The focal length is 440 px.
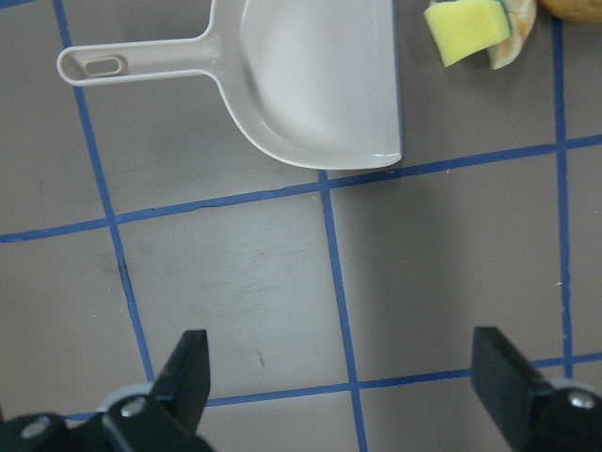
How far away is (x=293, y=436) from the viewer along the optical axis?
1.739ft

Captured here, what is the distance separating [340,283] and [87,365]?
0.31 metres

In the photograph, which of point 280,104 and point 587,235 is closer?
point 280,104

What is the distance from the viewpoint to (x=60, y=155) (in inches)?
18.46

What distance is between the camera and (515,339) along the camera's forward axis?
0.51m

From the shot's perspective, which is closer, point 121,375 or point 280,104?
point 280,104

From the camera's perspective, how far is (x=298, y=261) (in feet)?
1.61

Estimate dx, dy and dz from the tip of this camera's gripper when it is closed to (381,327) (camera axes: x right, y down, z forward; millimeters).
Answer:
(72, 78, 345)

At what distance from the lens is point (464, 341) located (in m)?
0.51

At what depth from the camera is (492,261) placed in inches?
19.32

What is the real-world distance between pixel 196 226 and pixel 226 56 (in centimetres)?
18.1

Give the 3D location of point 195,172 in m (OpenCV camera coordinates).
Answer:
(-0.122, -0.056, 0.473)

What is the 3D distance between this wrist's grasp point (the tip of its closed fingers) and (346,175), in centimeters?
33.0

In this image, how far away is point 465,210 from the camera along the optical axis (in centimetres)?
48.1

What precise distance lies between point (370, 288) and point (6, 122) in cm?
43.0

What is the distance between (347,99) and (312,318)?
0.24m

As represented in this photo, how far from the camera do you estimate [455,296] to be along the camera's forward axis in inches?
19.60

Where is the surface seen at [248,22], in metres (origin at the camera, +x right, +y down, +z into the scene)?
(-0.060, -0.203, 0.440)

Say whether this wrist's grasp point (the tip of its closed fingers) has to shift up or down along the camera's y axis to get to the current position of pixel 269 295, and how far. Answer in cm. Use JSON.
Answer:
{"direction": "down", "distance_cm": 4.1}

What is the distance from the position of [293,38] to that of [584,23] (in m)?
0.29

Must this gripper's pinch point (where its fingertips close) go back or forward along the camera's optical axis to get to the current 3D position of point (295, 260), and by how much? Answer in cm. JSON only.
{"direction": "forward", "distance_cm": 33.1}

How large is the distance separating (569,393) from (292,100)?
399 mm

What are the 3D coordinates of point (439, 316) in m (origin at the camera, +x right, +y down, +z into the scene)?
(0.150, 0.105, 0.502)

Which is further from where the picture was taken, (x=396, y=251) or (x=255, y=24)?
(x=396, y=251)

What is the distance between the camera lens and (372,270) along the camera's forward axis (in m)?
0.49
